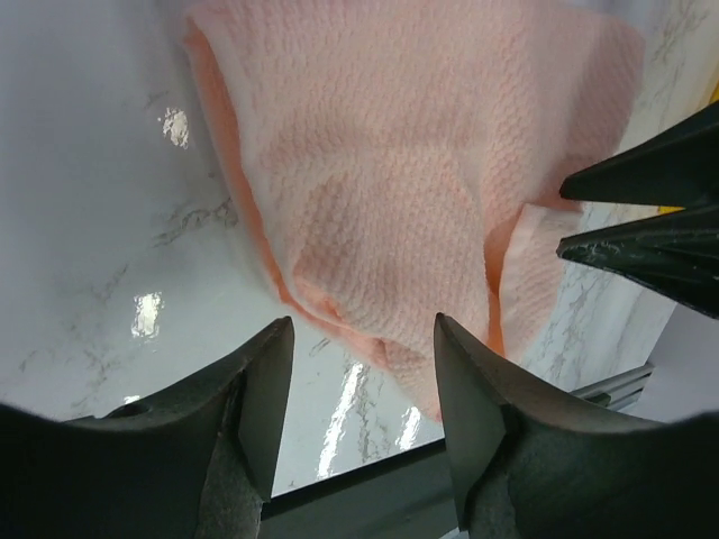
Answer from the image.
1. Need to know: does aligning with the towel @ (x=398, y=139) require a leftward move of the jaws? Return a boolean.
False
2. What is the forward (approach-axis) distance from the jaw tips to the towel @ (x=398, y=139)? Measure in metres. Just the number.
0.070
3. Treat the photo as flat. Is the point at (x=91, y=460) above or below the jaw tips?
Below
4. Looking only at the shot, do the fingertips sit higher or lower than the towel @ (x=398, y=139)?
Lower
